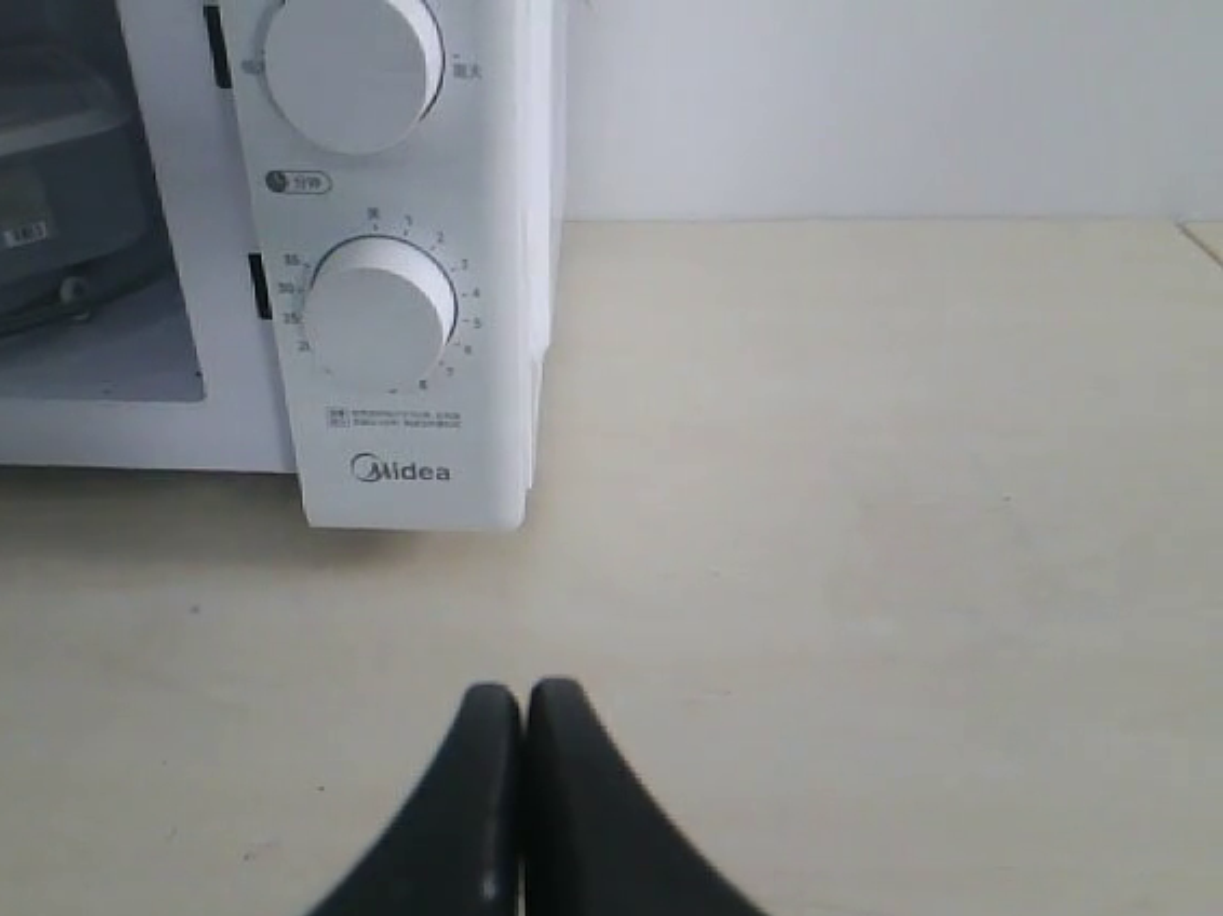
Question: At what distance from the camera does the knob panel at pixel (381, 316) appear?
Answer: I'd estimate 31.9 cm.

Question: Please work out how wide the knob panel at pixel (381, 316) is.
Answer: Around 4.5 cm across.

